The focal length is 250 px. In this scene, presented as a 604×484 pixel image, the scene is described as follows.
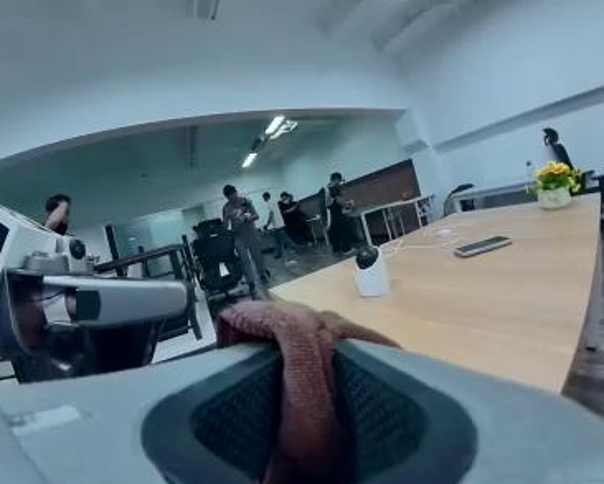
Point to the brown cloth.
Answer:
(301,342)

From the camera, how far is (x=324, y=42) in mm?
2643

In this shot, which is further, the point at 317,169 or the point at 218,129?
the point at 317,169

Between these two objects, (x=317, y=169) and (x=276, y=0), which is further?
(x=317, y=169)

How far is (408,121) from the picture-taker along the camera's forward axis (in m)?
3.333

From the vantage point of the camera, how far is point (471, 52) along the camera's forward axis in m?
2.210

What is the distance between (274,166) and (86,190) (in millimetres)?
4326

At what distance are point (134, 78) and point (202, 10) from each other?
3.504ft

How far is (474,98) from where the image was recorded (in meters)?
2.468

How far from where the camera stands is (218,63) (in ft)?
6.997

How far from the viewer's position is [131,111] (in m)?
1.832

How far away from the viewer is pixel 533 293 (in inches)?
12.78

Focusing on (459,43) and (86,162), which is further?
(86,162)

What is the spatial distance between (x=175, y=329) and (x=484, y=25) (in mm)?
4936

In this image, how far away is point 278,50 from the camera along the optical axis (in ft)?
7.847

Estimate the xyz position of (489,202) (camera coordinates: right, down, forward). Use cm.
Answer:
(256.4, -49.5, 286.5)

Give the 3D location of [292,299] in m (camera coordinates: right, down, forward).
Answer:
(-0.026, 0.164, 0.703)

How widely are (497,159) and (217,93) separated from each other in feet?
11.329
